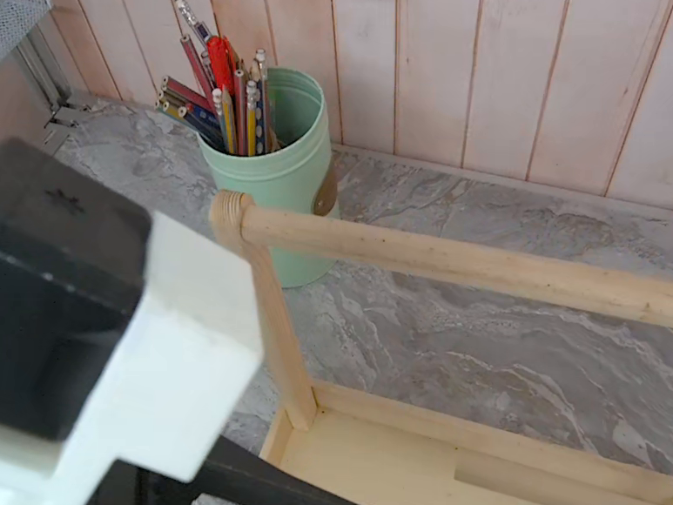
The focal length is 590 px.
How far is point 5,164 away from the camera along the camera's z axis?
0.087 metres

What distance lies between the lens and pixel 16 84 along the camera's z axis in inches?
29.51

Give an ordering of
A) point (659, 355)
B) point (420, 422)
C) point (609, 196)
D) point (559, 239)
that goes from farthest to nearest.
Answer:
point (609, 196) > point (559, 239) > point (659, 355) > point (420, 422)

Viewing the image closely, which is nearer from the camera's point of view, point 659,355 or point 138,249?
point 138,249

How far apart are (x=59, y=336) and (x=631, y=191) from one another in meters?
0.624

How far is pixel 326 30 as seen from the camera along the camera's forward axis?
0.623 metres

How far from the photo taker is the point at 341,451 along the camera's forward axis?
473 millimetres

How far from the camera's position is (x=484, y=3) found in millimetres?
544

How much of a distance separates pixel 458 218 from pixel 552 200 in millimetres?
94

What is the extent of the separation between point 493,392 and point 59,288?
0.462 m

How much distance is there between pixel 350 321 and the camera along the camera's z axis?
21.75 inches

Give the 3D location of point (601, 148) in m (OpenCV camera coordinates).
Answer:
(0.251, -0.088, 0.588)

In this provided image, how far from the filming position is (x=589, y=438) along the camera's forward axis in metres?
0.460

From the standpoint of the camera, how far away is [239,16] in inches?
25.80

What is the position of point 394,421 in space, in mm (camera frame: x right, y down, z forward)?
(47, 133, 474)

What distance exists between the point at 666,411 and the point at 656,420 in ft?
0.041

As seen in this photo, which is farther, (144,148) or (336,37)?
(144,148)

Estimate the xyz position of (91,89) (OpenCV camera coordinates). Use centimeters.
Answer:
(-33.4, -20.0, 82.3)

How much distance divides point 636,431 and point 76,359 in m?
0.483

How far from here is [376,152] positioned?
0.692 metres

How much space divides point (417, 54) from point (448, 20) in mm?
44

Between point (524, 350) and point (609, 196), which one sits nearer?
point (524, 350)

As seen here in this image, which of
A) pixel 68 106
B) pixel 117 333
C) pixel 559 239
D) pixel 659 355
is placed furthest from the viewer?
pixel 68 106
